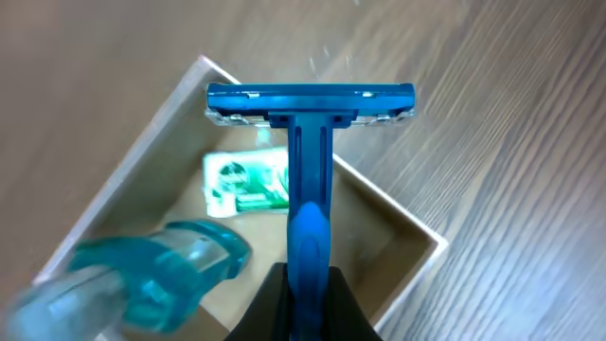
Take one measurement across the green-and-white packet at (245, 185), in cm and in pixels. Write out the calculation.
Real size ≈ 5.0 cm
Opposite edges: (243, 152), (248, 210)
Size in the image = √((248 − 243)² + (210 − 152)²) = 58 px
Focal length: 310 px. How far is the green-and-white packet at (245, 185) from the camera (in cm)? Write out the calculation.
Depth = focal length × real size ÷ size in the image = 310 × 5.0 ÷ 58 = 26.7 cm
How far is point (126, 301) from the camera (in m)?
0.15
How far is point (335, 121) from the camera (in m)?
0.08
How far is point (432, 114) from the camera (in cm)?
27.5
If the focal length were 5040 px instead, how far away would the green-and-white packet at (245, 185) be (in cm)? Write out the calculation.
Depth = focal length × real size ÷ size in the image = 5040 × 5.0 ÷ 58 = 434.5 cm
